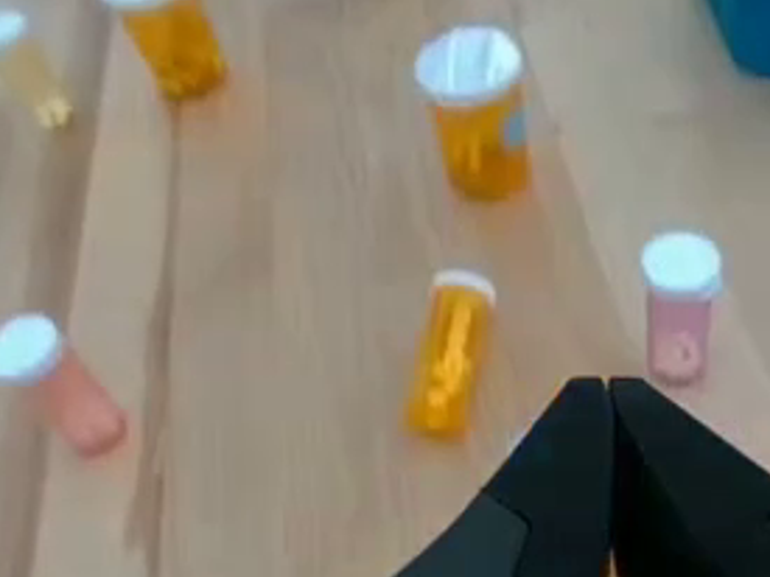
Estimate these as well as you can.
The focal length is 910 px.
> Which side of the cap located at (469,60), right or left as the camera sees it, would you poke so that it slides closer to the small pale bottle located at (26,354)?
Right.
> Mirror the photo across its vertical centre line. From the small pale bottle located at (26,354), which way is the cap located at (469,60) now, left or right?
Left.
